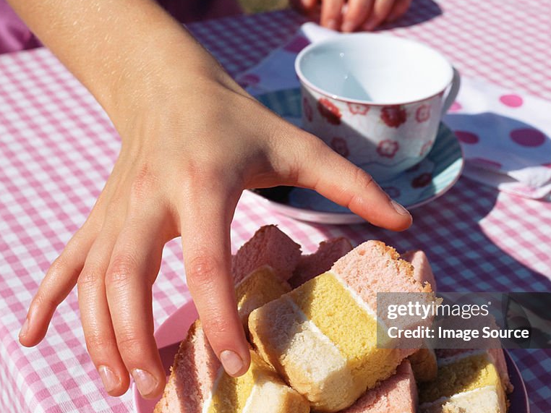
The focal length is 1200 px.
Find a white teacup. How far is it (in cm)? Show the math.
Location: (374, 98)
Endpoints: (298, 74), (440, 119)
Apparent size = √((440 − 298)² + (119 − 74)²) = 149 px
Physical size ≈ 9.3 cm
Depth = focal length × physical size ÷ apparent size = 1200 × 9.3 ÷ 149 = 74.9 cm
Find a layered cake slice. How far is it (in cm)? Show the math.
Location: (335, 327)
Endpoints: (289, 383), (397, 254)
Apparent size = √((397 − 289)² + (383 − 254)²) = 168 px
Physical size ≈ 7.8 cm
Depth = focal length × physical size ÷ apparent size = 1200 × 7.8 ÷ 168 = 55.7 cm
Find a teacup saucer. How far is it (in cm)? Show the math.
Location: (396, 188)
Endpoints: (252, 191), (457, 177)
Apparent size = √((457 − 252)² + (191 − 177)²) = 205 px
Physical size ≈ 12.8 cm
Depth = focal length × physical size ÷ apparent size = 1200 × 12.8 ÷ 205 = 74.9 cm
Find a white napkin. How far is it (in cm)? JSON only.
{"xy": [484, 126], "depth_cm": 84.2}
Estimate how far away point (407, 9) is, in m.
1.031
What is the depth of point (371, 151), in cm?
74.1
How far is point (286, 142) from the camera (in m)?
0.633
